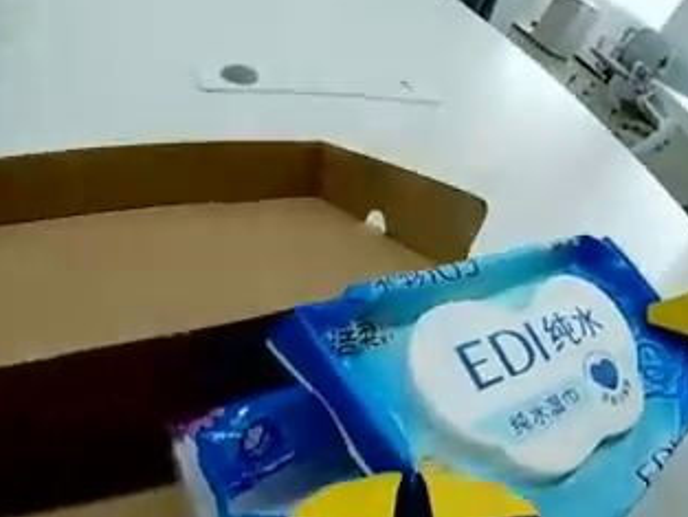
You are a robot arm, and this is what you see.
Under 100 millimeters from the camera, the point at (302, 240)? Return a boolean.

False

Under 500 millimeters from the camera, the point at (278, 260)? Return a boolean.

True

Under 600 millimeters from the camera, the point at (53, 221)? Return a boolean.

True

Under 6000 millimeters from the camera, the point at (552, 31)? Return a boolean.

True

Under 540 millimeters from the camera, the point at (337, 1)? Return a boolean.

False

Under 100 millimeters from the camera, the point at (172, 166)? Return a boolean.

False

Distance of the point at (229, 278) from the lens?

196 millimeters

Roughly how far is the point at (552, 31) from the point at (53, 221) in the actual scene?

5141 millimeters

